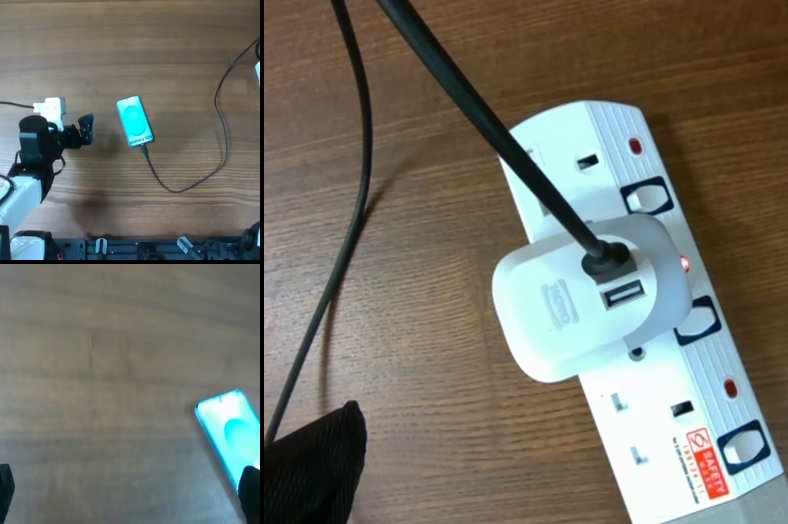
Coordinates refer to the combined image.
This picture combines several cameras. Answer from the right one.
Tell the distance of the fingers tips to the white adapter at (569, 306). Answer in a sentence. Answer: The gap between the jaw tips and the white adapter at (569, 306) is about 70 millimetres.
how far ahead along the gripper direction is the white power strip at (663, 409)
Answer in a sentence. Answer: The along-axis distance from the fingertips to the white power strip at (663, 409) works out to 76 millimetres.
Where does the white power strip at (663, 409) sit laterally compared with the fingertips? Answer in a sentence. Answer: The lateral shift required before the jaws line up with the white power strip at (663, 409) is 28 millimetres to the right.
